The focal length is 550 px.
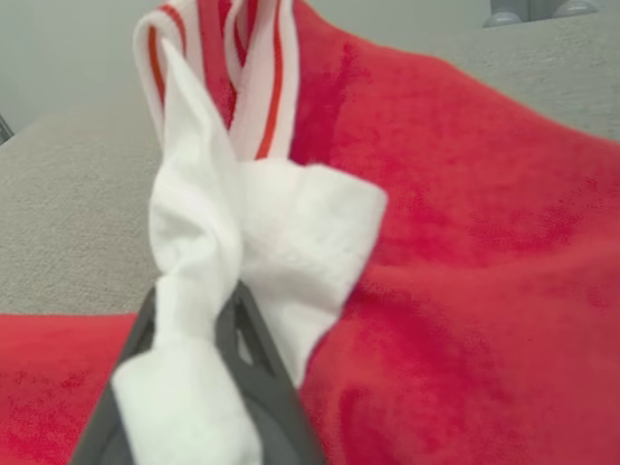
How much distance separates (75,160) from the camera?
39.9 centimetres

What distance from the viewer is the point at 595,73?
0.286 meters

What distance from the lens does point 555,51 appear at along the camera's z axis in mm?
314

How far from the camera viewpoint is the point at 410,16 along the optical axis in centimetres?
67.1

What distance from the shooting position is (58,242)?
309 mm

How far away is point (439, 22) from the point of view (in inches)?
26.27

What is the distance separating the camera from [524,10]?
633mm

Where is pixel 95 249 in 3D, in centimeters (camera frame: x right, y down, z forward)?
(-11.7, 0.9, 28.9)

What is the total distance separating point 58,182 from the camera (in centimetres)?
37.7

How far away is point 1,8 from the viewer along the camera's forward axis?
2.813ft
